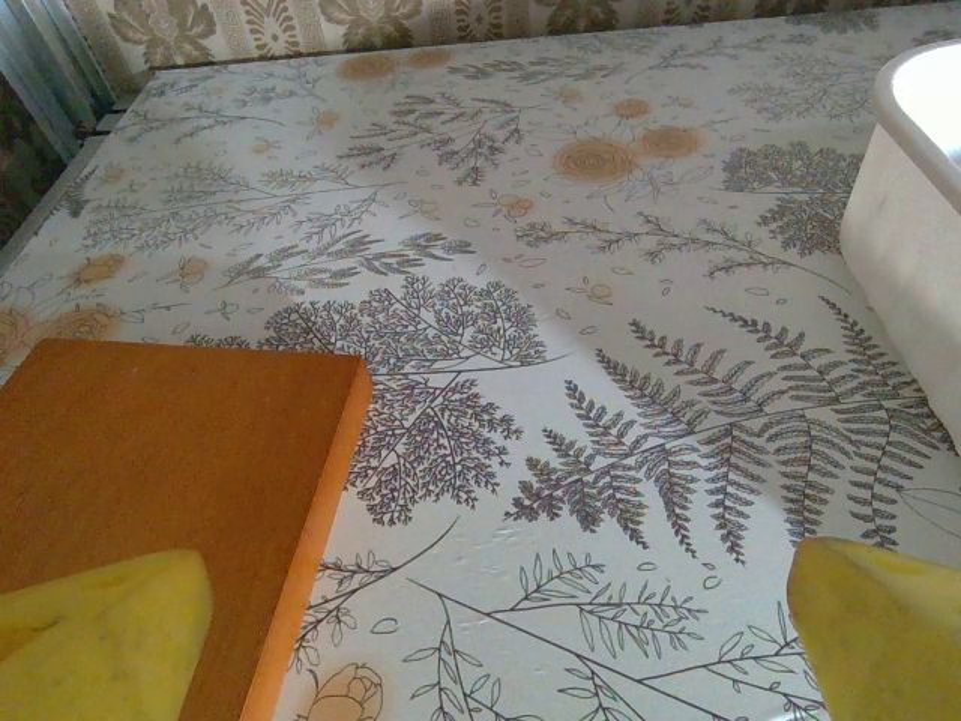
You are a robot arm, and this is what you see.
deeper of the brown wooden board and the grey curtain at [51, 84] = grey curtain
